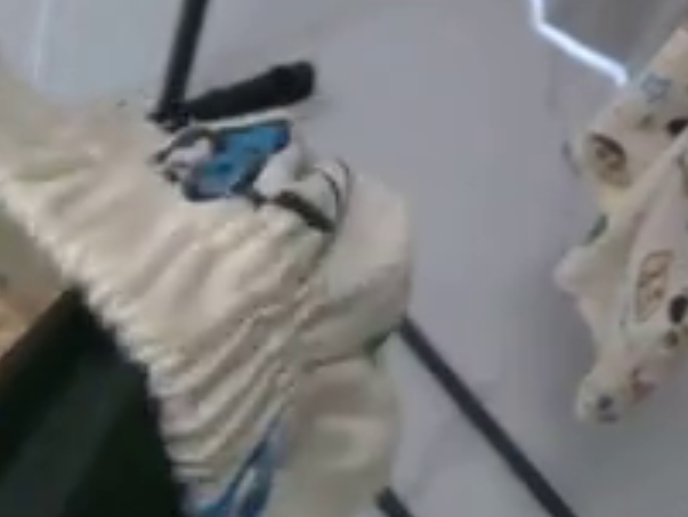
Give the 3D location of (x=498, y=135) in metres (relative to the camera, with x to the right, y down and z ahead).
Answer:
(0.198, -0.160, 1.442)

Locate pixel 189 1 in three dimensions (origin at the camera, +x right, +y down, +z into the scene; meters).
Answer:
(-0.143, -0.248, 1.118)

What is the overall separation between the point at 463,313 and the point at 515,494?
0.714 feet

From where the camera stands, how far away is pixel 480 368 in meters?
1.247

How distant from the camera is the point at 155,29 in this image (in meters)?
1.390

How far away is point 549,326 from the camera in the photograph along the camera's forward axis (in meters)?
1.298

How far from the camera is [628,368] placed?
2.558ft

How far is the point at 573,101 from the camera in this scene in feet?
4.947

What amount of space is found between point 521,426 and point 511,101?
18.54 inches

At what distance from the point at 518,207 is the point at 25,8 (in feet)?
1.989

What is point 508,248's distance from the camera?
1346mm

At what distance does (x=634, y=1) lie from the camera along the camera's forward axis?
1453mm

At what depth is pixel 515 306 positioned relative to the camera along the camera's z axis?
130.1 centimetres

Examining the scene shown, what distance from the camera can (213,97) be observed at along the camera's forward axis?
1.313 m

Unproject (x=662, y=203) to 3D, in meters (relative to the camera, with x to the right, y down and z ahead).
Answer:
(0.215, -0.037, 0.742)
